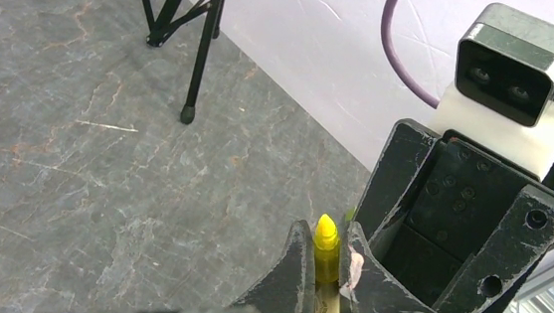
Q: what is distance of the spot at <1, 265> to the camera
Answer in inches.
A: roughly 15.2 inches
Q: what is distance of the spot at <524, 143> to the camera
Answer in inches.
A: roughly 7.0 inches
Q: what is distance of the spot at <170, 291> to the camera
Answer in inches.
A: roughly 17.5 inches
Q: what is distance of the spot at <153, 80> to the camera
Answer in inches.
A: roughly 25.5 inches
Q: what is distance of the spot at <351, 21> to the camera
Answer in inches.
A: roughly 30.5 inches
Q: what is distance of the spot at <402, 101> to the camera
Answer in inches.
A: roughly 30.9 inches
